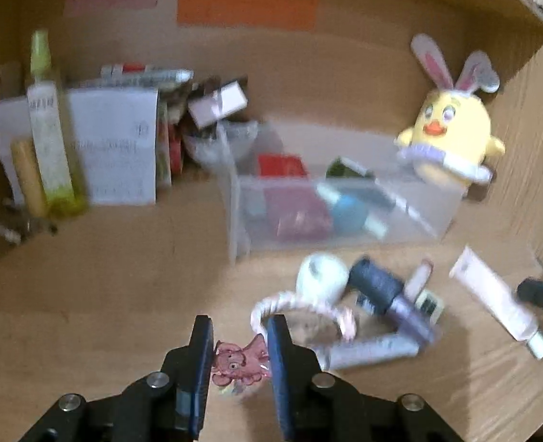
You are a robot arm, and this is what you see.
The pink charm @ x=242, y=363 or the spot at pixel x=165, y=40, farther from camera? the spot at pixel x=165, y=40
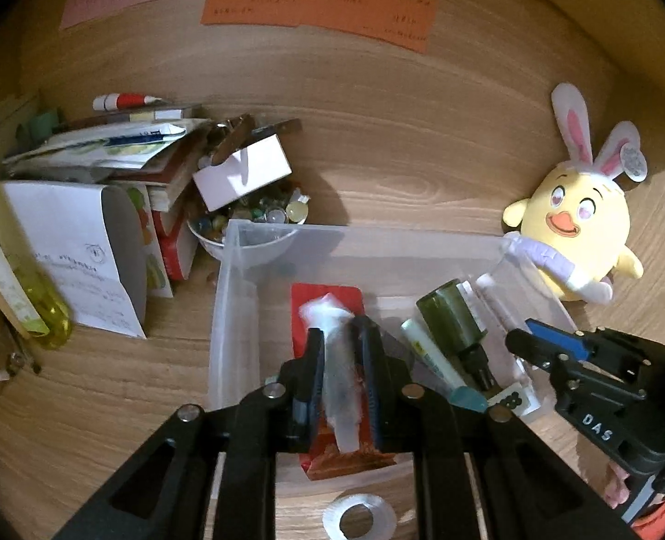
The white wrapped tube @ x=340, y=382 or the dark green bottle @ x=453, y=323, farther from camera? the dark green bottle
